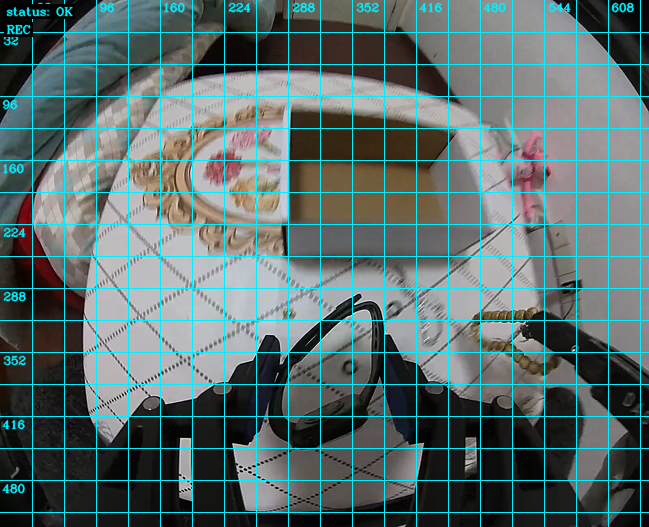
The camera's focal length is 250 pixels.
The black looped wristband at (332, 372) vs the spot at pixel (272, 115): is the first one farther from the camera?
no

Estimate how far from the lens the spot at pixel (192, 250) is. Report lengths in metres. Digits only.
0.209

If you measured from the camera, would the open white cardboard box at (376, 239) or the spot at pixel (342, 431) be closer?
spot at pixel (342, 431)

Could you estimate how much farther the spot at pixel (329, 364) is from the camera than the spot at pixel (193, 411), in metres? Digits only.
0.141

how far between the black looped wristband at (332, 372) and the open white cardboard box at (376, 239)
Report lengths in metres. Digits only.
0.117

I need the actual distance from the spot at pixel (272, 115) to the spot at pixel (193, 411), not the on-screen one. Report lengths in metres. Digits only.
0.318

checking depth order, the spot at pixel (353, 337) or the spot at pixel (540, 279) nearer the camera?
spot at pixel (353, 337)

